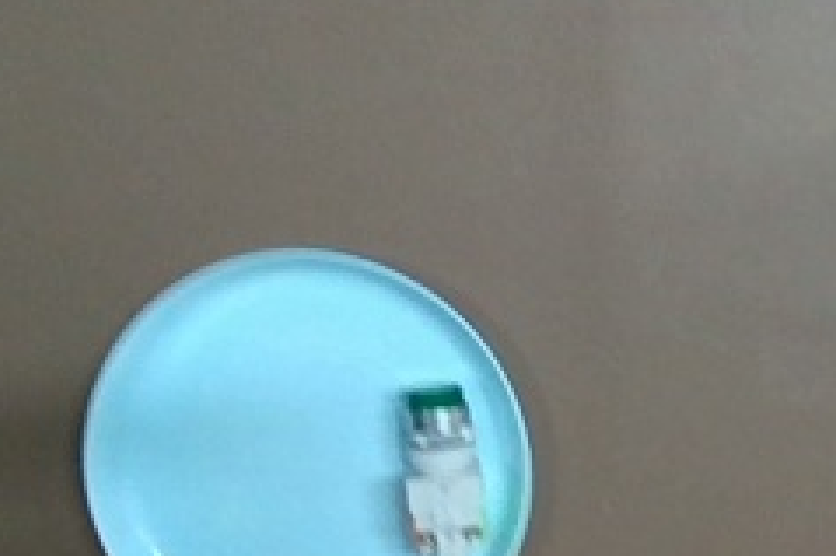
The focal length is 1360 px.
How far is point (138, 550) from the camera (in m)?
0.57
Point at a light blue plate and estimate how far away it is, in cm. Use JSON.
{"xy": [246, 417], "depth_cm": 56.9}
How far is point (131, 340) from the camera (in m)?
0.55
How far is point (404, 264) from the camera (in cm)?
56.2
